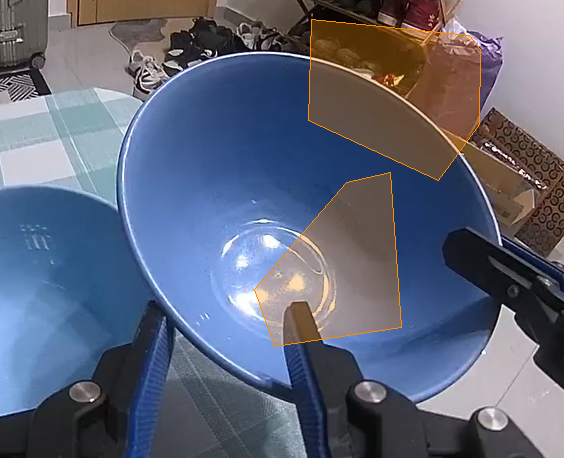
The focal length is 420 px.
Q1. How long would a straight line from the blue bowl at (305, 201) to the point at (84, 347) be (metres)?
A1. 0.209 meters

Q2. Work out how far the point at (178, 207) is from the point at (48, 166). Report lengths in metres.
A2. 0.372 meters

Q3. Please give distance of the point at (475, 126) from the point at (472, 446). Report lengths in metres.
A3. 2.000 meters

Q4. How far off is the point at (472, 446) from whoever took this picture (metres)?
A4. 0.070 meters

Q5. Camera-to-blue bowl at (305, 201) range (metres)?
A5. 0.239 meters

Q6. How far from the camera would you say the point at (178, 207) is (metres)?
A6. 0.184 meters

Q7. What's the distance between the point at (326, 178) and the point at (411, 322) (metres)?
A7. 0.096 meters

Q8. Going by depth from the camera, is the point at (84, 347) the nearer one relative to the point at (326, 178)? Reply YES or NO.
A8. NO

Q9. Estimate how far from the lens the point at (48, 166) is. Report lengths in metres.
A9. 0.457 meters

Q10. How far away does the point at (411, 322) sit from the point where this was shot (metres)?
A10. 0.197 meters

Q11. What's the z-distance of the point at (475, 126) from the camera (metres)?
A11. 1.779 meters

